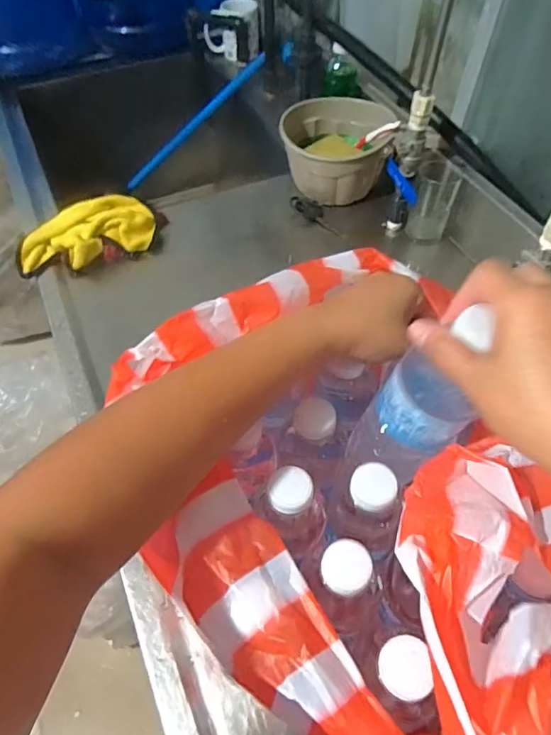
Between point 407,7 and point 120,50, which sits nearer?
point 407,7

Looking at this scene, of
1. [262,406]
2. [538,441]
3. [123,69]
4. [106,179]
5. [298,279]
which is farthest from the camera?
[106,179]

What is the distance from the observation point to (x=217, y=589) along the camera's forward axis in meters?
0.301

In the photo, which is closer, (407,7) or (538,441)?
(538,441)

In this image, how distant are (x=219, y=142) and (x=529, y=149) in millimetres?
704

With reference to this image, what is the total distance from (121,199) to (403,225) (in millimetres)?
436

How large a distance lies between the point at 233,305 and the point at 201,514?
14.3 cm

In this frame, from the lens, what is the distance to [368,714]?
0.269 m

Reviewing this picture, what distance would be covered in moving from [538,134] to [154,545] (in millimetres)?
749

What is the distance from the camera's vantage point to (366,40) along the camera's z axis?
2.766 ft

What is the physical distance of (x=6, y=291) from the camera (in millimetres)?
1407

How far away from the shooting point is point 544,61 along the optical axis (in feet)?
2.233

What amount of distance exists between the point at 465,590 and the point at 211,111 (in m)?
1.100

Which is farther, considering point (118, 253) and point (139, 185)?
point (139, 185)

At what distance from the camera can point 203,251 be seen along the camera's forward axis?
80.2cm

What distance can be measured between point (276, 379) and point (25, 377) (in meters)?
0.924

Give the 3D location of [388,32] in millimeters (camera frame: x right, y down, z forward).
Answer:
(184, -544, 825)

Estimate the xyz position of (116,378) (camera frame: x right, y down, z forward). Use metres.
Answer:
(-0.101, 0.007, 0.321)

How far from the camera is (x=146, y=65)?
46.30 inches

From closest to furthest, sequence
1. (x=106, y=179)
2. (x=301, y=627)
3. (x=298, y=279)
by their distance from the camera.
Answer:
(x=301, y=627) → (x=298, y=279) → (x=106, y=179)

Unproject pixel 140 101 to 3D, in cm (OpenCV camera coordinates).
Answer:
(-32.8, -64.5, 122.8)

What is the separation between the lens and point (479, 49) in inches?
28.28

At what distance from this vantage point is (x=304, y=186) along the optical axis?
81.1 cm
